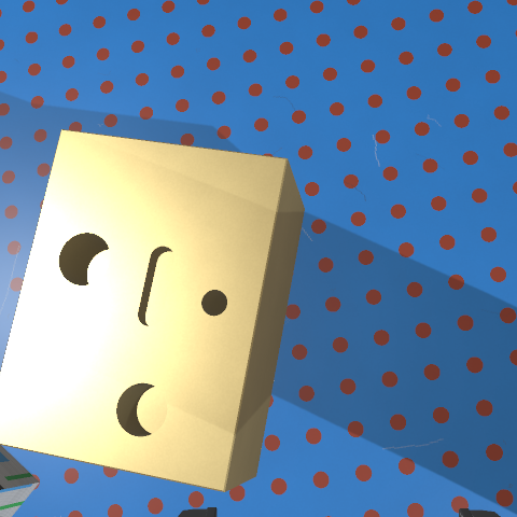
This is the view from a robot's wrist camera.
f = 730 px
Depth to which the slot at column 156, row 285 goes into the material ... 0.8 cm
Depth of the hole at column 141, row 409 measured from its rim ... 2.1 cm
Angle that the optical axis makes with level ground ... 75 deg
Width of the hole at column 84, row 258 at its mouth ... 1.9 cm
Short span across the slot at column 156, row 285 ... 0.9 cm
